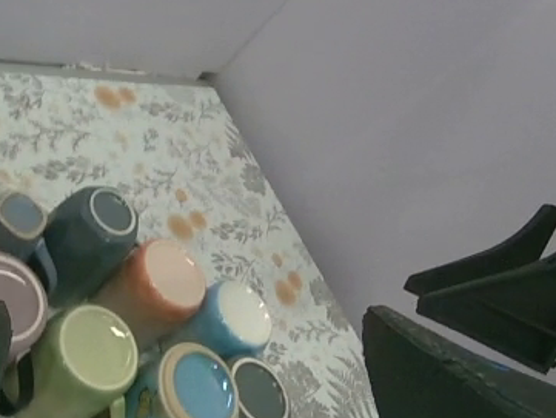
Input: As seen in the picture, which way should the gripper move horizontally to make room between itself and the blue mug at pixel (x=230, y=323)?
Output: left
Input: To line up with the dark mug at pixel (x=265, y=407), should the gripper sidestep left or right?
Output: right
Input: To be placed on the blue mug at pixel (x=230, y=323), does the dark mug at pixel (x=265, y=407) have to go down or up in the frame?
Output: up
